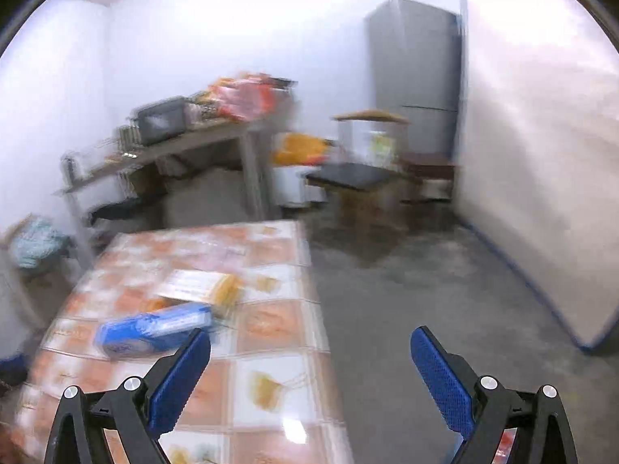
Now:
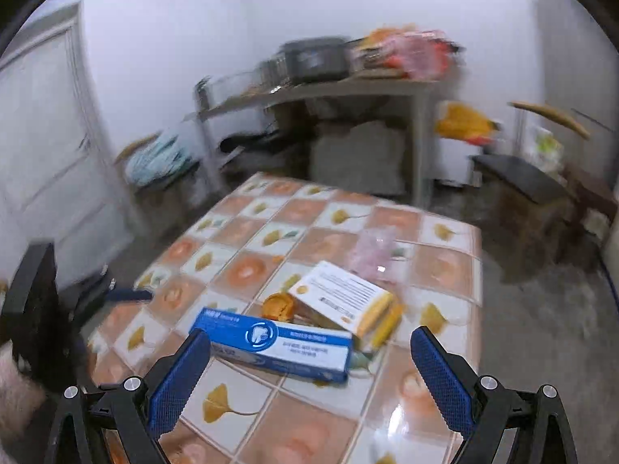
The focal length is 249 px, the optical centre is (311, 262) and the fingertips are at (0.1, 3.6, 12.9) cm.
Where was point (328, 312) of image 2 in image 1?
[187, 297]
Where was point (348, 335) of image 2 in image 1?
[203, 303]
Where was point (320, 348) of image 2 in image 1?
[186, 316]
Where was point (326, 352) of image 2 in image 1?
[190, 317]
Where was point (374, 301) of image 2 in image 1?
[218, 281]
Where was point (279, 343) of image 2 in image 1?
[158, 324]
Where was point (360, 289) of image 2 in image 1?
[207, 277]
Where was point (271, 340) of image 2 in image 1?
[151, 324]
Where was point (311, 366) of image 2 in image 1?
[182, 329]
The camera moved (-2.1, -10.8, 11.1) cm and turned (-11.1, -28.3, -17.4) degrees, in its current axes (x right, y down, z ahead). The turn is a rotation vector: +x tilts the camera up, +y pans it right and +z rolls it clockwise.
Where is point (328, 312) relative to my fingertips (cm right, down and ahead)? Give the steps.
Same point in image 1: (187, 297)
Lens distortion: large, but it has little effect on this depth
With the camera's turn undone = (187, 297) rotated by (11.1, 28.3, 17.4) degrees = (320, 230)
Disparity in y = 230 − 312 = -82 px
Pixels from centre = 230 − 262 = -32 px
Depth = (focal length × move down − pixels from centre × move ahead) ÷ disparity = (249 × (-10.8) − (-32) × 11.1) ÷ (-82) = (-2689.2 − (-355.2)) ÷ (-82) = -2334 ÷ (-82) = 28.5 cm
Right of the camera = (x − centre x) × depth ÷ focal length = (328 − 311) × 28.5 ÷ 249 = 1.9 cm
Down from the camera = (y − centre y) × depth ÷ focal length = (312 − 262) × 28.5 ÷ 249 = 5.7 cm
Offset = (right, down, depth) − fingertips = (1.9, 5.7, 28.5) − (0.1, 3.6, 12.9) = (1.8, 2.1, 15.6) cm
Between the fingers? no
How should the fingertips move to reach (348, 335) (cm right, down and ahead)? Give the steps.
Same point in image 1: (203, 303)
Lens distortion: small
With the camera's turn undone = (203, 303) rotated by (11.1, 28.3, 17.4) degrees = (331, 240)
Disparity in y = 240 − 335 = -95 px
Pixels from centre = 240 − 262 = -22 px
Depth = (focal length × move down − pixels from centre × move ahead) ÷ disparity = (249 × (-10.8) − (-22) × 11.1) ÷ (-95) = (-2689.2 − (-244.2)) ÷ (-95) = -2445 ÷ (-95) = 25.7 cm
Right of the camera ≈ 4.0 cm
Down from the camera ≈ 7.9 cm
Offset = (right, down, depth) − fingertips = (4.0, 7.9, 25.7) − (0.1, 3.6, 12.9) = (3.9, 4.3, 12.8) cm
Between the fingers? no
